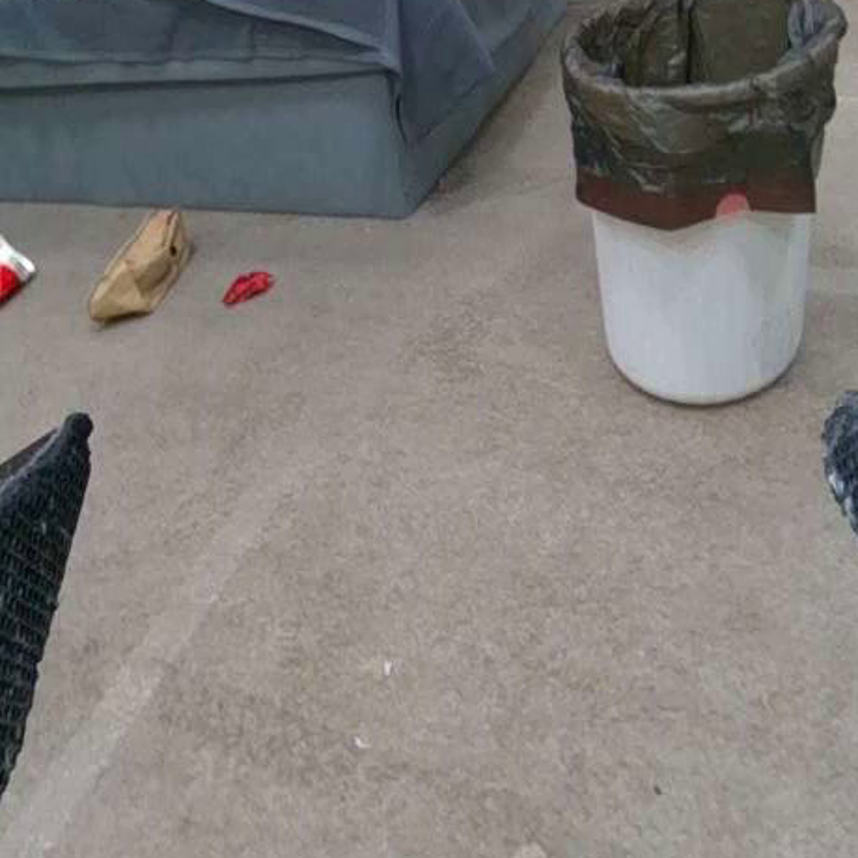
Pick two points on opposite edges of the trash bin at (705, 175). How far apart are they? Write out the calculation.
Actual span ~ 19.2 cm
Opposite edges: (575, 157), (814, 191)
Span in the image = sqrt((814 - 575)**2 + (191 - 157)**2) = 241 px
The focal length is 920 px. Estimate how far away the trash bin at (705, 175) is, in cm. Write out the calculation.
Distance from the camera = focal length * actual span / span in the image = 920 * 19.2 / 241 = 73.3 cm
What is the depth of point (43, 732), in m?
0.692
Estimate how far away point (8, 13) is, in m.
1.374
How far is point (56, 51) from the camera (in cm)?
135.9
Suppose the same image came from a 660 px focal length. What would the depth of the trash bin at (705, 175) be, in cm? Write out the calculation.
Distance from the camera = focal length * actual span / span in the image = 660 * 19.2 / 241 = 52.6 cm
